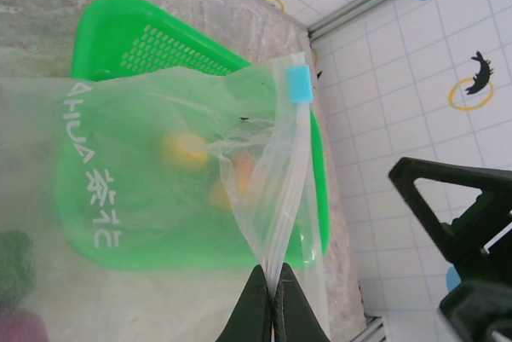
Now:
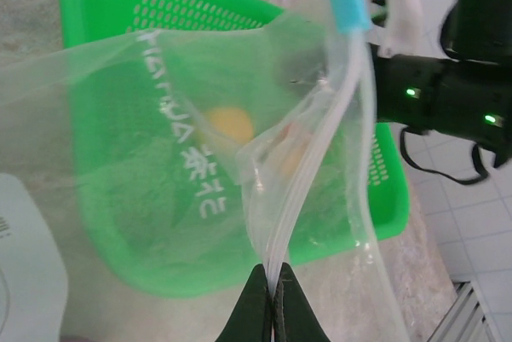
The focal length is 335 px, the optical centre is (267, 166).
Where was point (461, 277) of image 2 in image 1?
[374, 312]
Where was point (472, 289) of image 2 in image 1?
[381, 324]
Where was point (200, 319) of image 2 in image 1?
[131, 294]
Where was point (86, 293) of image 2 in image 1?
[41, 253]
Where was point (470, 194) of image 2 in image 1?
[393, 240]
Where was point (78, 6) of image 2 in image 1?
[88, 33]
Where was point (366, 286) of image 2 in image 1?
hidden
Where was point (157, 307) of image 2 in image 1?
[97, 276]
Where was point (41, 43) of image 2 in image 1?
[48, 46]
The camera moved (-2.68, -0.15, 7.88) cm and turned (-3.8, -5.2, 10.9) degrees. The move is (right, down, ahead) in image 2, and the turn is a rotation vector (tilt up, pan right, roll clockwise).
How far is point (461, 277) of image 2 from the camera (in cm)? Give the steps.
In image 1: (374, 312)
Lens distortion: small
With the camera's turn undone = (374, 312) rotated by (3.8, 5.2, -10.9) degrees = (430, 265)
Disparity in x = 430 - 461 = -31 px
Pixels from centre = 430 - 267 = 163 px
Depth = (focal length · move right - pixels from centre · move ahead) / disparity = (335 · (-2.68) - 163 · 7.88) / (-31) = (-897.8 - 1284.44) / (-31) = -2182.24 / (-31) = 70.4 cm
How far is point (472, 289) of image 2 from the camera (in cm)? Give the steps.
In image 1: (381, 324)
Lens distortion: small
With the camera's turn undone = (381, 324) rotated by (3.8, 5.2, -10.9) degrees = (439, 276)
Disparity in x = 439 - 472 = -33 px
Pixels from centre = 439 - 267 = 172 px
Depth = (focal length · move right - pixels from centre · move ahead) / disparity = (335 · (-2.68) - 172 · 7.88) / (-33) = (-897.8 - 1355.36) / (-33) = -2253.16 / (-33) = 68.3 cm
